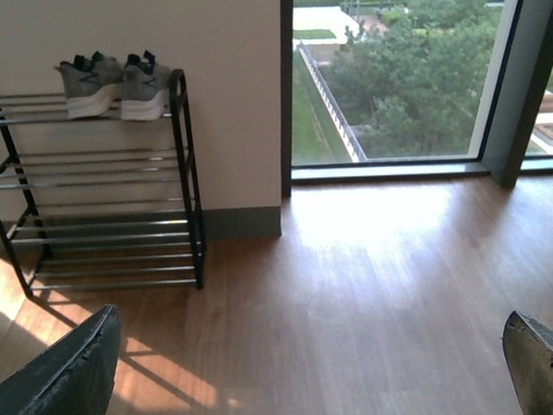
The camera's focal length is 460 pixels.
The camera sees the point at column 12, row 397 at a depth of 7 centimeters.
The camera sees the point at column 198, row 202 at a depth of 129 centimeters.
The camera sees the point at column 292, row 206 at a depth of 155 centimeters.
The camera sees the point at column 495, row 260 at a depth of 133 centimeters.
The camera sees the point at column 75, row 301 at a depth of 116 centimeters.
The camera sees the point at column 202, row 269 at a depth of 124 centimeters.
